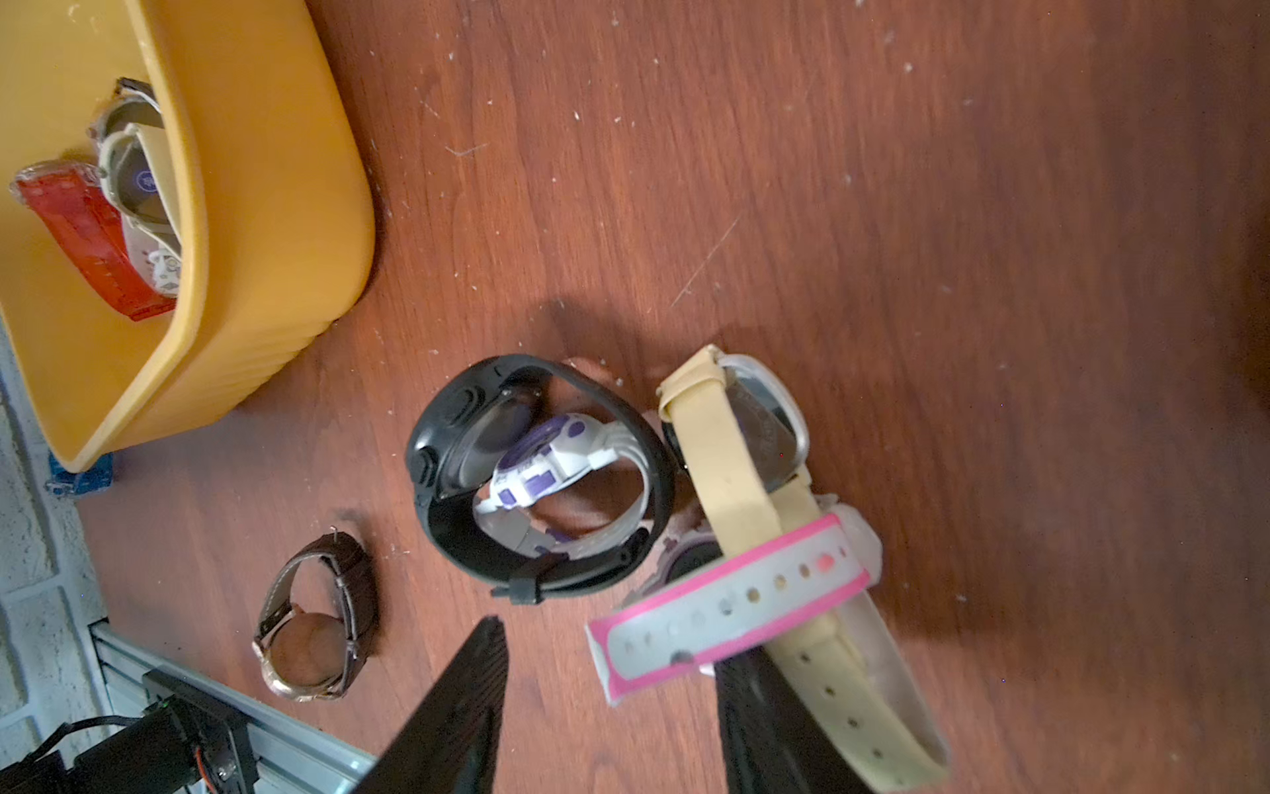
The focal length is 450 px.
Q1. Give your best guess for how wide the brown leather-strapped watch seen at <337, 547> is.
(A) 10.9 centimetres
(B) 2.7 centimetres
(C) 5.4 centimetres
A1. C

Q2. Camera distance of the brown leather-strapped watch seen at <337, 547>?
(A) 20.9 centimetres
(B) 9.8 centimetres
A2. A

